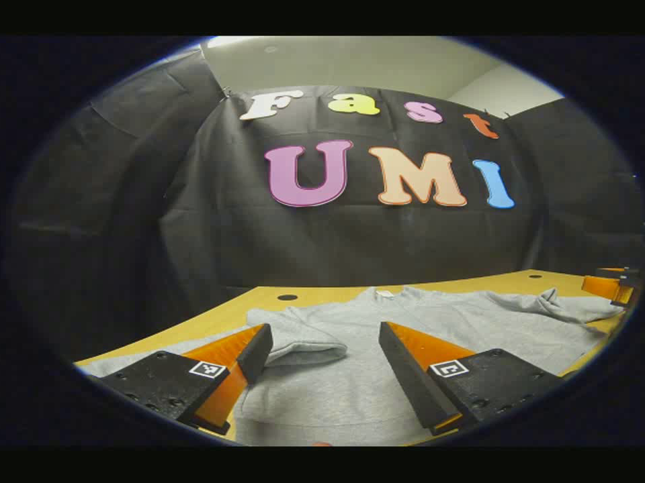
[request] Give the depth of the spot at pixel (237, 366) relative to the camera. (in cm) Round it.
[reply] That's 8 cm.
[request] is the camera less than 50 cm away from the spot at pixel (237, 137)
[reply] nope
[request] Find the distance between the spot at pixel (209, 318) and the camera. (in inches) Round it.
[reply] That's 13 in.
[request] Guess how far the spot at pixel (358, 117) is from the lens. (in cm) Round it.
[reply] Roughly 67 cm.
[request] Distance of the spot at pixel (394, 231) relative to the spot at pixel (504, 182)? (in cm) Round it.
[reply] Close to 57 cm.
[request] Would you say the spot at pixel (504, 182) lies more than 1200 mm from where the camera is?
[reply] nope
